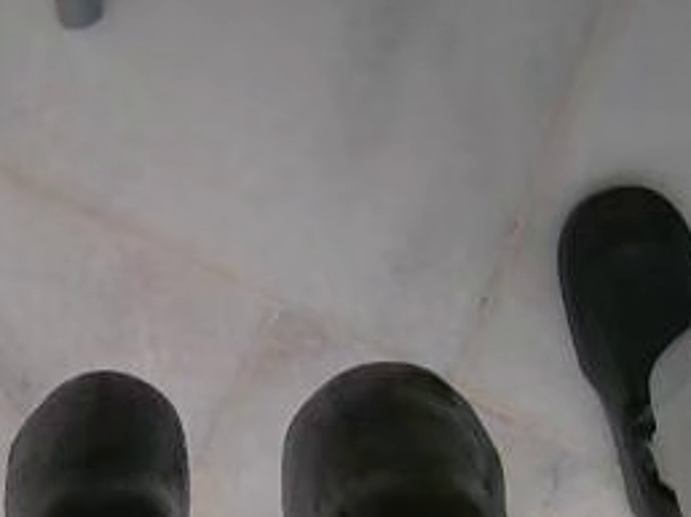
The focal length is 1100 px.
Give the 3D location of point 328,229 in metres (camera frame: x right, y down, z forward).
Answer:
(-0.011, -0.016, 0.616)

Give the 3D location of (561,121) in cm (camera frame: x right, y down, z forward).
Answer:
(10.9, -6.9, 60.5)

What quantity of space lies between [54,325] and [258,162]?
6.01 inches

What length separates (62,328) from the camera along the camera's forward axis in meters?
0.630

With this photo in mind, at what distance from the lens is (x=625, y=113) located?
603 mm

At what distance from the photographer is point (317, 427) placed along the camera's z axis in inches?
3.64

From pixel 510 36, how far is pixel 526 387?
0.185 m

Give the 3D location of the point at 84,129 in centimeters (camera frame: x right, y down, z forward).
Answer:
(-14.9, -7.4, 62.1)

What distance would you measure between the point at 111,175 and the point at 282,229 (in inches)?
4.04

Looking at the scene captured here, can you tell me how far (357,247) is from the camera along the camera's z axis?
616 mm

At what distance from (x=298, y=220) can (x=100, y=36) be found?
152 mm

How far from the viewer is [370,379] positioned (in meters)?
0.097

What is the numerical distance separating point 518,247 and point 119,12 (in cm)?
25.3

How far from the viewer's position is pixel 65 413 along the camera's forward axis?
0.306 ft

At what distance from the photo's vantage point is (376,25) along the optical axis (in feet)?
1.995

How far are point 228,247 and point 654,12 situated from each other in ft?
0.811

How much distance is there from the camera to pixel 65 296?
0.629 m

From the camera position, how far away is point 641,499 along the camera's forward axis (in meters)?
0.587
